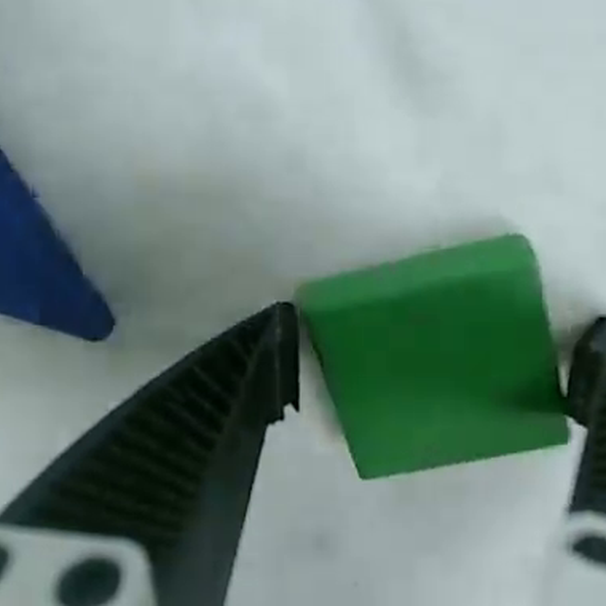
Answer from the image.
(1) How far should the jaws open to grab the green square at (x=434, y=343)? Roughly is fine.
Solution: Roughly 0.04 metres.
